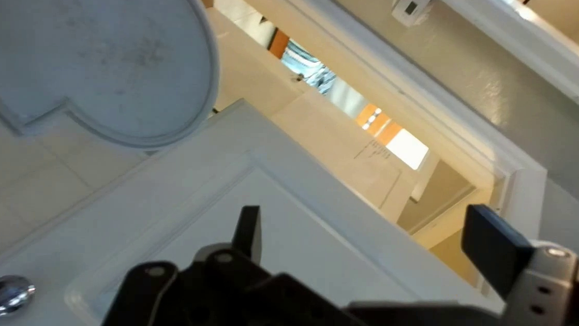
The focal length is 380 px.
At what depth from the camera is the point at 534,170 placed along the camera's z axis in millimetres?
1458

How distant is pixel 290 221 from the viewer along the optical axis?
0.428 m

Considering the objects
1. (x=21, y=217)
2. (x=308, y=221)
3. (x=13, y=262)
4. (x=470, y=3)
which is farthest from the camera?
(x=470, y=3)

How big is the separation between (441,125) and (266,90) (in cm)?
134.4

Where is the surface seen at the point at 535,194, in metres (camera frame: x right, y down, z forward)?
(0.911, 0.118, 1.394)

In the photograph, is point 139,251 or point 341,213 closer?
point 139,251

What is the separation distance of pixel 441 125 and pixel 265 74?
145.6cm

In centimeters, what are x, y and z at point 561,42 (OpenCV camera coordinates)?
(91.1, -40.5, 126.6)

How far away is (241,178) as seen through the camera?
450 millimetres

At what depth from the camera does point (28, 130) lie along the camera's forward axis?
13.33 inches

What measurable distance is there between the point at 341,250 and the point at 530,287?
33.3 cm

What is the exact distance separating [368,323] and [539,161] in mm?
1685

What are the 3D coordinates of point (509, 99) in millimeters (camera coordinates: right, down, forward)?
(826, -238, 1416)

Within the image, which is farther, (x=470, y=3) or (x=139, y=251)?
(x=470, y=3)

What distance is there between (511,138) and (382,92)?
0.535 meters

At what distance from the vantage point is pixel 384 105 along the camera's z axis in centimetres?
159.1

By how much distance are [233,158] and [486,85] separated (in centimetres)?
129.9

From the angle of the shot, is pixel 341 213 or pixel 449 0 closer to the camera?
pixel 341 213

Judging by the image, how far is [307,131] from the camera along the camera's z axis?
96.09 inches

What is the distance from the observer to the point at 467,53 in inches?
55.65

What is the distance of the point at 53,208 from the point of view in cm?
67.7

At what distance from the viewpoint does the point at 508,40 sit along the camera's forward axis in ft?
4.274

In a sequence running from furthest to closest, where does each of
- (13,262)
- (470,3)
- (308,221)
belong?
(470,3) → (308,221) → (13,262)
